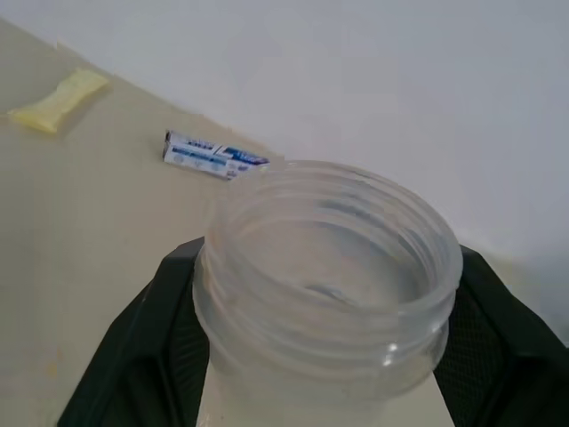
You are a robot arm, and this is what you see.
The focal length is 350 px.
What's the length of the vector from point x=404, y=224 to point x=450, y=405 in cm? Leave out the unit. 4.0
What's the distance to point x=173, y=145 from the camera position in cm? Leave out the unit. 48.4
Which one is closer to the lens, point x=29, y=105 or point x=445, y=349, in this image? point x=445, y=349
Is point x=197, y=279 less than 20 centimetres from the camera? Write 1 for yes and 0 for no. 1
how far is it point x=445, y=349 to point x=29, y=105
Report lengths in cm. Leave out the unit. 54.2
